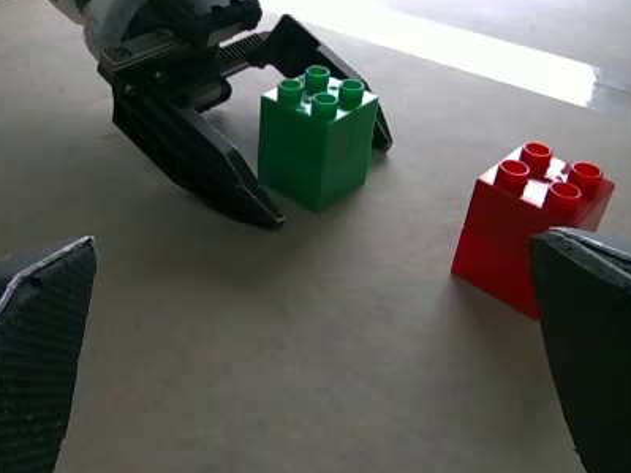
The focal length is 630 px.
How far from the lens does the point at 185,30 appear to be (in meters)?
0.231

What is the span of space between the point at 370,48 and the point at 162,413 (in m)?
0.256

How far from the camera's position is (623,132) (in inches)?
11.62

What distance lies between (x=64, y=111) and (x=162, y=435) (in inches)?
6.85

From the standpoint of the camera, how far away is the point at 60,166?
23.7 cm

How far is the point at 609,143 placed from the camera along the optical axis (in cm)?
28.6

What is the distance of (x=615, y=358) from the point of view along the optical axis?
0.078 metres

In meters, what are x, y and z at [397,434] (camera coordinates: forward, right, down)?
(0.162, 0.020, 0.049)

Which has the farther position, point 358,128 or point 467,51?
point 467,51

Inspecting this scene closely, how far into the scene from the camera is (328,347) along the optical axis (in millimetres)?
181

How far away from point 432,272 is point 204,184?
0.086 meters

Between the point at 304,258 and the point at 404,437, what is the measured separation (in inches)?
2.70

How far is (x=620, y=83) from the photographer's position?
0.336m

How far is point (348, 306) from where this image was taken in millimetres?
194

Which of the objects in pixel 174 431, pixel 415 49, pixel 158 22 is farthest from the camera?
pixel 415 49

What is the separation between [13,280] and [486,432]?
0.420ft

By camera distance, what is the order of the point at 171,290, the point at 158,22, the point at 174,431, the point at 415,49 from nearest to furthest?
the point at 174,431, the point at 171,290, the point at 158,22, the point at 415,49

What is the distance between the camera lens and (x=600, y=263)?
8.3 cm

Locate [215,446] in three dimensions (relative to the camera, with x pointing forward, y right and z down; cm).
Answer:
(15.4, -2.4, 5.1)

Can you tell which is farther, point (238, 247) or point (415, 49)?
point (415, 49)

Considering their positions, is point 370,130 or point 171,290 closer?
point 171,290

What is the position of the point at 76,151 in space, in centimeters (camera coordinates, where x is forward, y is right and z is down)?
(24.6, -9.8, -3.5)

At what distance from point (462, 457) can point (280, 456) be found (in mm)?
44
